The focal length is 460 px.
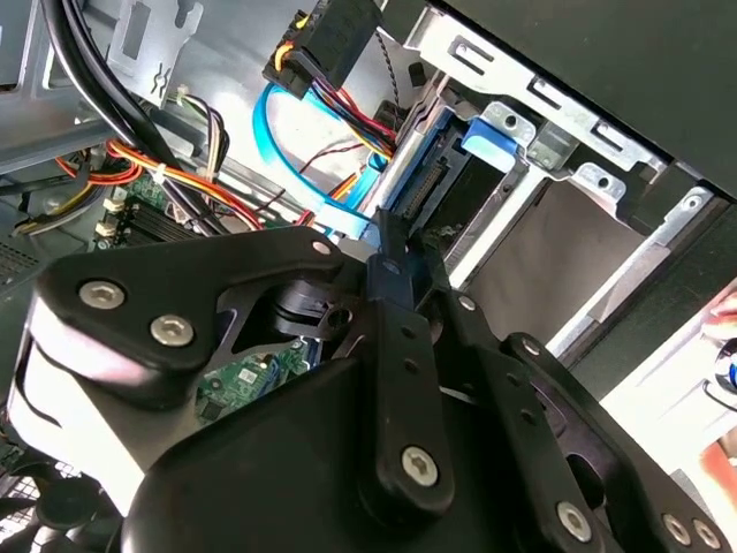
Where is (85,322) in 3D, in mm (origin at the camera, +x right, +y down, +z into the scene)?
(-40, 7, 65)

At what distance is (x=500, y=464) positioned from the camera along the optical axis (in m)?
0.076

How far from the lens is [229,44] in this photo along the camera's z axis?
0.281 meters

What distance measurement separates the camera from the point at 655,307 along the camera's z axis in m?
0.143

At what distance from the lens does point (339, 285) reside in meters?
0.113

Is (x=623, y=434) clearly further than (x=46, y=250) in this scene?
No

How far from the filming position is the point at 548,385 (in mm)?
106

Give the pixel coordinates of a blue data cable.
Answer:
(301, 172)

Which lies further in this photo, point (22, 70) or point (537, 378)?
point (22, 70)

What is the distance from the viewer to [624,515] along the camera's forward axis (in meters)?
0.080

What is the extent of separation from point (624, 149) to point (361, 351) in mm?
97

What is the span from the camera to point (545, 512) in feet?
0.211

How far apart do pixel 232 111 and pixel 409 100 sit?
0.117 m

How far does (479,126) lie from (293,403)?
0.339ft

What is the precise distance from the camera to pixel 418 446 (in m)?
0.067

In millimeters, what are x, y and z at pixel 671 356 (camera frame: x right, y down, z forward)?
(238, 64, 352)

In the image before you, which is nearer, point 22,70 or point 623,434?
point 623,434

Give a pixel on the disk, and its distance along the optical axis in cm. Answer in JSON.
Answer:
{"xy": [450, 172], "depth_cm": 15.2}

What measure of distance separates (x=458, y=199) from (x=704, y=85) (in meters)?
0.072
